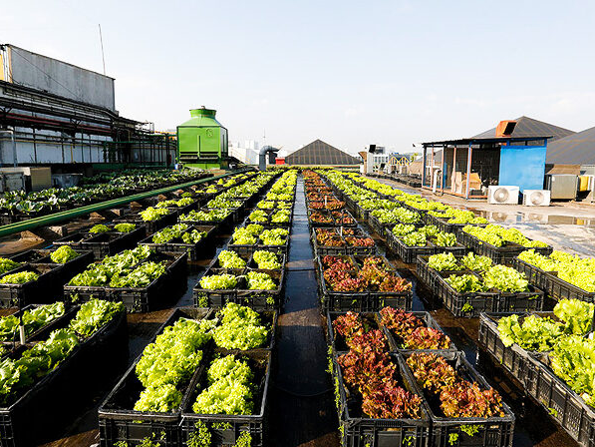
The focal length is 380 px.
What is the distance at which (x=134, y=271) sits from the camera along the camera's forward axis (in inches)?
330

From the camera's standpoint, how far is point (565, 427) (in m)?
4.59

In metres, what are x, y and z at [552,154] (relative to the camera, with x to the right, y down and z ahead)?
(28.82, -7.83, 42.60)

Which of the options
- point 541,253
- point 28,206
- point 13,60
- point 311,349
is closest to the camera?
point 311,349

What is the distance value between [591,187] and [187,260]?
29.0 m

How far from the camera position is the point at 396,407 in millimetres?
4119

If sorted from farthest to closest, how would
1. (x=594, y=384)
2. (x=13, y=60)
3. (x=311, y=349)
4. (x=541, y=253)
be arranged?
(x=13, y=60) > (x=541, y=253) > (x=311, y=349) > (x=594, y=384)

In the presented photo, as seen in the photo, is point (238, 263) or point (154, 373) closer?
point (154, 373)

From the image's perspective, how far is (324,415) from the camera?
499 cm

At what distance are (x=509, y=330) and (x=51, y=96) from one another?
4077cm

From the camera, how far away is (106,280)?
831 centimetres

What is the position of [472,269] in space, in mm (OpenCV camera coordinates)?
(4345, 1148, 9342)

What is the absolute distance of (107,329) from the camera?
19.3 ft

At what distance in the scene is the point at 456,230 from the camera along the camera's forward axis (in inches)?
569

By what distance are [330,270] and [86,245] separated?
25.9ft

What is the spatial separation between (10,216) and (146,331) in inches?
465

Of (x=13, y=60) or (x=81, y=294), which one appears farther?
(x=13, y=60)

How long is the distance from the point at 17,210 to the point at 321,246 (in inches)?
521

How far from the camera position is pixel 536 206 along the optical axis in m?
24.9

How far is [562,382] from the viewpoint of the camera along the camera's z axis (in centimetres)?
466

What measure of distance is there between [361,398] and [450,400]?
1.02 metres

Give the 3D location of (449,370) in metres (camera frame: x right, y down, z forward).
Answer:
(1.93, 1.86, 4.78)

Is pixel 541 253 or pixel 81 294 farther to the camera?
pixel 541 253
